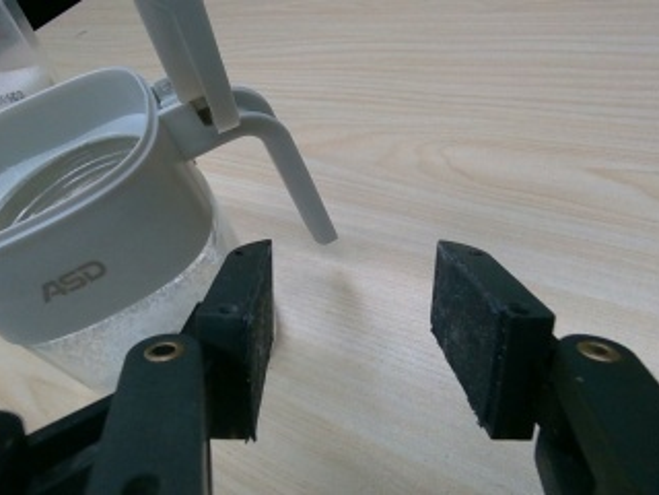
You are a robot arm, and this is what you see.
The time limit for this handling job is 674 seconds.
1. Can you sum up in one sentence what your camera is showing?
My two black gripper fingers are open above a pale wood-grain surface, next to a container with a grey top, a clear lower part and a handle.
2. Is the spot at <622, 106> in excess of 10 cm from the lens? Return JSON.
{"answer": true}
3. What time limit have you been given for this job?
The time limit is 674 seconds.
4. Is the spot at <443, 89> farther from the camera than the jar at <46, 256>, or is it the other way around? Return JSON.
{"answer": "spot at <443, 89>"}
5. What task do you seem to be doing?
Possibly grasping the container's handle.
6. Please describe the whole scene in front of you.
A pale wood-grain surface fills most of the view, with my open black gripper fingers reaching in from the bottom. On the left is a container with a light grey top marked ASD, a clear lower part holding something whitish, and a handle pointing towards the space between my fingers. Part of another pale or clear item is visible at the upper left edge.
7. The spot at <314, 211> is how far from the jar at <46, 256>? [centimeters] Return JSON.
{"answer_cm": 9}
